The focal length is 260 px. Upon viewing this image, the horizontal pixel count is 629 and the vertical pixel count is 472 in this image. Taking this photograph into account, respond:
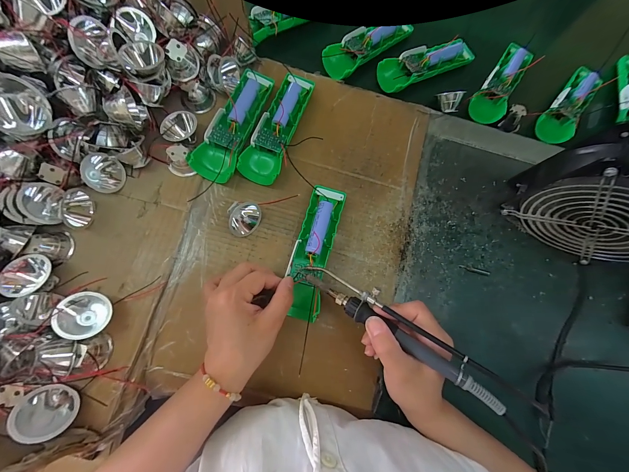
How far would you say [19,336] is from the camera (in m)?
0.237

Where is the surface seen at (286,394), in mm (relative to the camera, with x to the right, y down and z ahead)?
(-31, 178, 297)

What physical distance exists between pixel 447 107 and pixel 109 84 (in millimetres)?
412

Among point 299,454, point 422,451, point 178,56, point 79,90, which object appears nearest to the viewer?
point 299,454

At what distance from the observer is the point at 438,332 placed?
243mm

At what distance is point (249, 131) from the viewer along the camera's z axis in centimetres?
32.5

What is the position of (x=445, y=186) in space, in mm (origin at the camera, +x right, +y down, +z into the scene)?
(179, -67, 361)

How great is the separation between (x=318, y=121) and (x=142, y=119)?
0.212 m

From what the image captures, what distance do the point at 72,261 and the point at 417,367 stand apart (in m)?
0.370

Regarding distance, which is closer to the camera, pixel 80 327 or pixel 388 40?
pixel 80 327

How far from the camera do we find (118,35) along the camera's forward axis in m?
0.258

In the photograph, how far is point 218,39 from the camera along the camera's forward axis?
324 millimetres

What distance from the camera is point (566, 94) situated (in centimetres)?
34.5

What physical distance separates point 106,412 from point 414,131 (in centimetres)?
47.3

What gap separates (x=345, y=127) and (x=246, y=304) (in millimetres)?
260

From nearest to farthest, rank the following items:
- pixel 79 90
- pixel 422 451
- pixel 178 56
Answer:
pixel 422 451 → pixel 79 90 → pixel 178 56

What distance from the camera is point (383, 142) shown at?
358 mm

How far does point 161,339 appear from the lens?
290 millimetres

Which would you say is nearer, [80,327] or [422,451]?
[422,451]

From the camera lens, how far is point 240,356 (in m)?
0.229

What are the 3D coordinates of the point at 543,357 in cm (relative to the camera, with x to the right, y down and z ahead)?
(28.2, 14.9, 32.6)

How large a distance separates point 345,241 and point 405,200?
0.099 m

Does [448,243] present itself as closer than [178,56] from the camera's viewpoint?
No
